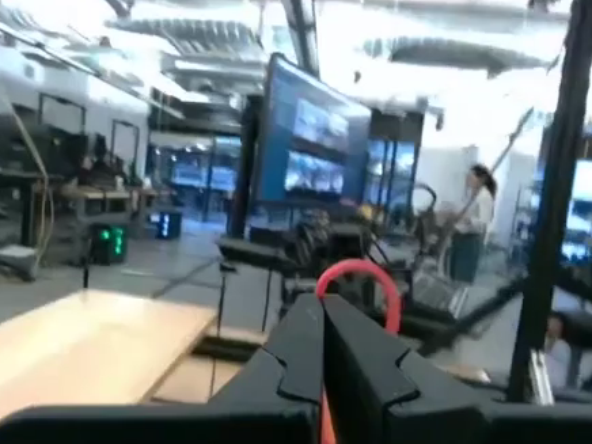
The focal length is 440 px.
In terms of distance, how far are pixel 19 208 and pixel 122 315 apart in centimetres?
398.4

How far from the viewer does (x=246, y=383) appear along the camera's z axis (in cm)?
6.3

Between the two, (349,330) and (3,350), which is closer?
(349,330)

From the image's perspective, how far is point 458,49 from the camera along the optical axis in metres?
4.427

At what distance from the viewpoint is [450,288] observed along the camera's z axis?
123.4cm

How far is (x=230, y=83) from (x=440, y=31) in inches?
88.12

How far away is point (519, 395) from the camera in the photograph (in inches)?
29.47

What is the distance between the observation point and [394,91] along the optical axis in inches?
178.45

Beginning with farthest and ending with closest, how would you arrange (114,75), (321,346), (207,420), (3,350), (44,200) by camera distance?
1. (114,75)
2. (44,200)
3. (3,350)
4. (321,346)
5. (207,420)

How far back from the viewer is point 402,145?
442.8 centimetres

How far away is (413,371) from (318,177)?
1421 mm

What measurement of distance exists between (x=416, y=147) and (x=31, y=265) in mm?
3714

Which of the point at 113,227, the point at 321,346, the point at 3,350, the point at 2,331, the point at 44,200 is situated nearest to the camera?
the point at 321,346

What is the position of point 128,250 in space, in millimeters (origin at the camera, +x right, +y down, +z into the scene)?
(-1898, 323, 4881)

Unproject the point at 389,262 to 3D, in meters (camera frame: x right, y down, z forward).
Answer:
(0.134, 0.059, 0.642)

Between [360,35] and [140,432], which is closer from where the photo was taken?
[140,432]

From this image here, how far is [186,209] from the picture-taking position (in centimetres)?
488.2

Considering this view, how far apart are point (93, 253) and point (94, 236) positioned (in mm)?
163

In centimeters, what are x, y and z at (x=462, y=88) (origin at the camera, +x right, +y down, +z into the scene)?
(166.1, -133.1, 450.3)

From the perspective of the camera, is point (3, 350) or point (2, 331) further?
point (2, 331)

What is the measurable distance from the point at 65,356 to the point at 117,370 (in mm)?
55

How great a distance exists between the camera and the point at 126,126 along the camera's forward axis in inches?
189.08

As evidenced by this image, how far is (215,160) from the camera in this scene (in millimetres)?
4913
